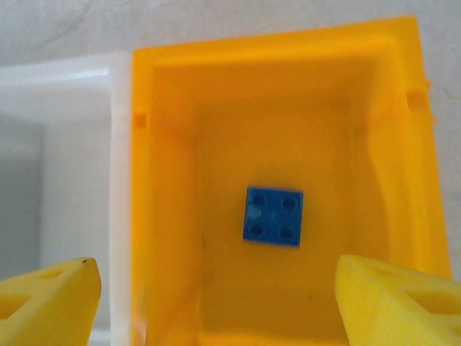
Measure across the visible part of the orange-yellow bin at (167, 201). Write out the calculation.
Actual size: about 11.9 cm
Edge pixels: (132, 208), (437, 174)
Size in pixels = sqrt((437 - 132)^2 + (208 - 174)^2) = 307 px
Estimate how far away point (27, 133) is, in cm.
21.6
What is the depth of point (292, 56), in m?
0.135
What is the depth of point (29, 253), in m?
0.217
